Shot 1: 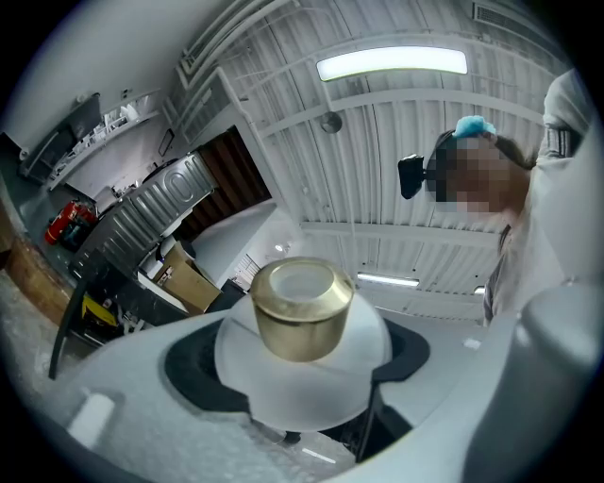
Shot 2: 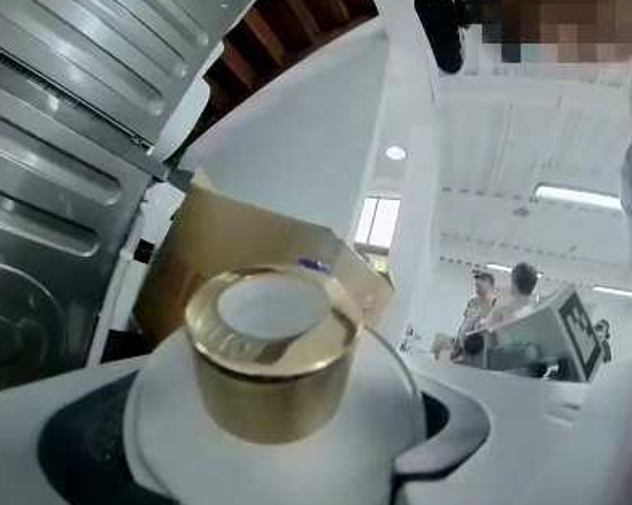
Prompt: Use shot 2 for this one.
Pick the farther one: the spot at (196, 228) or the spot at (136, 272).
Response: spot at (136, 272)

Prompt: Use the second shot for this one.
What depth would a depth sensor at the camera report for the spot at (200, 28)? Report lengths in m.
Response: 0.35

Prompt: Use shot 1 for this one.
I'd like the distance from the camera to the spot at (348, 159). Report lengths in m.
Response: 1.59

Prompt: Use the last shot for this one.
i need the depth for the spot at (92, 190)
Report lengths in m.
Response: 0.28

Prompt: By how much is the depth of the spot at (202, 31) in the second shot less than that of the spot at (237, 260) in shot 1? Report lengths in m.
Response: 1.45

